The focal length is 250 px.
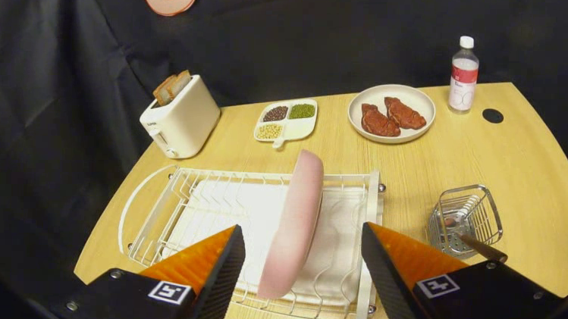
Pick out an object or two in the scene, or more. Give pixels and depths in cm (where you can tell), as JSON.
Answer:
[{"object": "spoon", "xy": [478, 246], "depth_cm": 18.3}, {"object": "white wire dish rack", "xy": [184, 201]}]

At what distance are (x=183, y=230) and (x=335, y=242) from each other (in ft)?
0.919

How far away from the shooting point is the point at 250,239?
38.9 centimetres

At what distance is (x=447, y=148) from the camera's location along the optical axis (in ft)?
1.303

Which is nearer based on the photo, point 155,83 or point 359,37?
point 359,37

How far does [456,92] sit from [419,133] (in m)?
0.144

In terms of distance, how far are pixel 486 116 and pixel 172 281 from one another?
0.608 metres

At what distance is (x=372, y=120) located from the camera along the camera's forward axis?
49.3cm

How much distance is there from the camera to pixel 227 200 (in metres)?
0.457

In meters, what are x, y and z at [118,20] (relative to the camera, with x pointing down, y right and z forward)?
(-0.567, -0.647, 0.634)

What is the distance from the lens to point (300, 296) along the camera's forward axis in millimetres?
299

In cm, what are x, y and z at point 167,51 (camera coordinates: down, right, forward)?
(-41.9, -42.1, 72.5)

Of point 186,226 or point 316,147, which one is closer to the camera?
point 186,226

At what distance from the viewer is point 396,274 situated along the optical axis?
3.52 inches

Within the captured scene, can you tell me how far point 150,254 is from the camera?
1.348 feet

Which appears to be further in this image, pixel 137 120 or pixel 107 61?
pixel 137 120

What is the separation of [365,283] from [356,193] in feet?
0.643

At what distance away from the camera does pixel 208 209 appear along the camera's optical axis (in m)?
0.453
